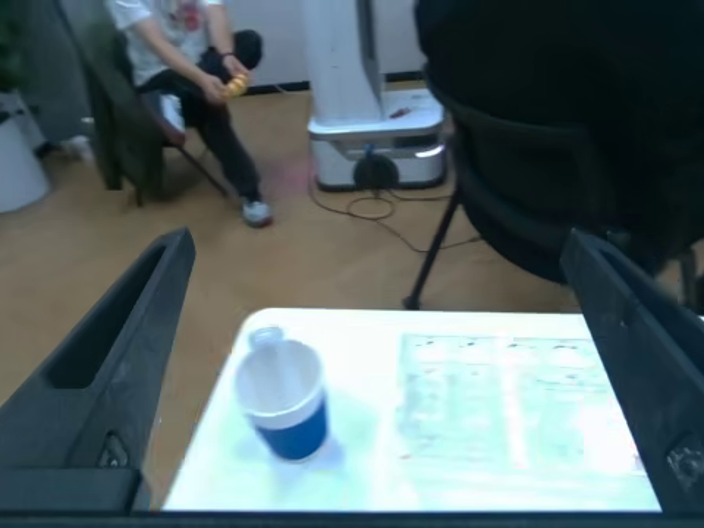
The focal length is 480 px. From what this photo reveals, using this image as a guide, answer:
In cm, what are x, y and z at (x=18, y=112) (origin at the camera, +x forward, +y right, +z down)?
(267.8, -194.4, -88.4)

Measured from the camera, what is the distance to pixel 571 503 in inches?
14.35

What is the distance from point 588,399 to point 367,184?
170.7 centimetres

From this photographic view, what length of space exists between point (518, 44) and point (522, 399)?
1.742 ft

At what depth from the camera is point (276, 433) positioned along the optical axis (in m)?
0.371

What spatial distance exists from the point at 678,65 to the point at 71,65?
2.970 meters

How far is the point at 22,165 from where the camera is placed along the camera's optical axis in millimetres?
2365

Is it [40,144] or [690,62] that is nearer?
[690,62]

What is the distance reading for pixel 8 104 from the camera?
2.610m

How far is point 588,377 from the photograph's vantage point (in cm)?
44.0

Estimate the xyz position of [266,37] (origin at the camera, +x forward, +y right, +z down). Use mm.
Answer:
(3114, -571, -1507)

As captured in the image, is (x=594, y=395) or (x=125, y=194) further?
(x=125, y=194)

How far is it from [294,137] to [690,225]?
214.5 centimetres

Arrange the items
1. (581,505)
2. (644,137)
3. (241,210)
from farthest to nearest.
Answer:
1. (241,210)
2. (644,137)
3. (581,505)

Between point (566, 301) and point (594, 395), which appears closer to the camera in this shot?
point (594, 395)

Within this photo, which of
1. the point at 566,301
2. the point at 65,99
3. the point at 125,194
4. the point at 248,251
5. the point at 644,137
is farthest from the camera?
the point at 65,99

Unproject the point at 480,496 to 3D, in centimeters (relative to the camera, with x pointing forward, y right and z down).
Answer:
(37.5, 10.1, 18.4)

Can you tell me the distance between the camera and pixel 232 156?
1904mm

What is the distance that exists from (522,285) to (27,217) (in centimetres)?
233.6

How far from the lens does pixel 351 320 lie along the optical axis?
1.768ft

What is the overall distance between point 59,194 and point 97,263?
2.667 feet

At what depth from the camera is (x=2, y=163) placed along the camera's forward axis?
2.279 m

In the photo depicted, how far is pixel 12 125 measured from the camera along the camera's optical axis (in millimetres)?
2295
